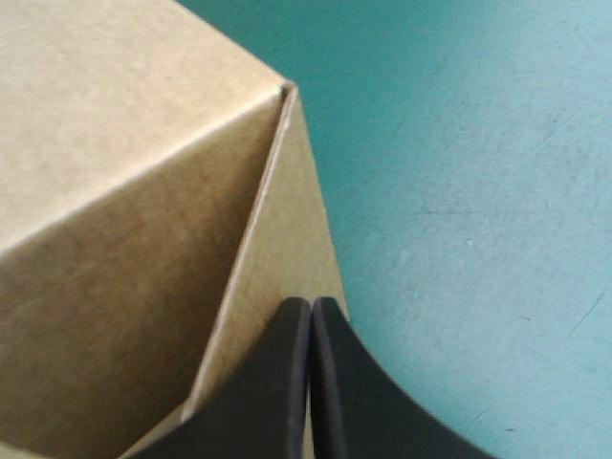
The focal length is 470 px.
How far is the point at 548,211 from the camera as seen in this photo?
0.868ft

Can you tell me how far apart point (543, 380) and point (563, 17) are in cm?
22.4

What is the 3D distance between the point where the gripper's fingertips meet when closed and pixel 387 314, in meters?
0.15

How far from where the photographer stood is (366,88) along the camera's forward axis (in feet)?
1.05

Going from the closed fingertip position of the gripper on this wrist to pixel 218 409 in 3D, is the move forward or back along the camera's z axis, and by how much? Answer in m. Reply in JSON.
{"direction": "back", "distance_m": 0.051}

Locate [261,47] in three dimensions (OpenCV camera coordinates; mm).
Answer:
(-32, -119, 354)

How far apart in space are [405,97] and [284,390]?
0.27 m

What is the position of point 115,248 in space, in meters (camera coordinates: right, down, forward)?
(-0.037, 0.008, 0.092)

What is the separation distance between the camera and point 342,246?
285 millimetres

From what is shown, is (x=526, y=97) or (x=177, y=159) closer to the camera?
(x=177, y=159)

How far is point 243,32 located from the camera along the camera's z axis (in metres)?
0.36

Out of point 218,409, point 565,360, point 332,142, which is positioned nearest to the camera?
point 218,409

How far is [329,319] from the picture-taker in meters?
0.10

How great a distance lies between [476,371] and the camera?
0.802ft

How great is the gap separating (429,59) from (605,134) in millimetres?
114

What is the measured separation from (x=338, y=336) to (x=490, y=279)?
0.19 meters

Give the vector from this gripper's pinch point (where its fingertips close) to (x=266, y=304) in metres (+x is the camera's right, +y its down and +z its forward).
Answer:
(-0.010, -0.009, -0.012)

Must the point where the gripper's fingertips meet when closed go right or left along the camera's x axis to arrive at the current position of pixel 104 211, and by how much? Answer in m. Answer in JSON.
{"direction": "left", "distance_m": 0.038}

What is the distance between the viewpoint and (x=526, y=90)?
0.29 m

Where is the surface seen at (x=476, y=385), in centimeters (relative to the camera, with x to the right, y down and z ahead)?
(8.7, 9.1, 24.2)

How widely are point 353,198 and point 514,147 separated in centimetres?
10.0

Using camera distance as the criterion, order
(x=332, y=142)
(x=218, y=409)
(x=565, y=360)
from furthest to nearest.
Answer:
(x=332, y=142) → (x=565, y=360) → (x=218, y=409)

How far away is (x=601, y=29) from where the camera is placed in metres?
0.30

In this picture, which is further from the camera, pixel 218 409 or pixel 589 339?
pixel 589 339

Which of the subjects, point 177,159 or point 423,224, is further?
point 423,224

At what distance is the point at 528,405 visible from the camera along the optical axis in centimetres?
23.4

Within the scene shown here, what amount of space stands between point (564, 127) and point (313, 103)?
15.6cm
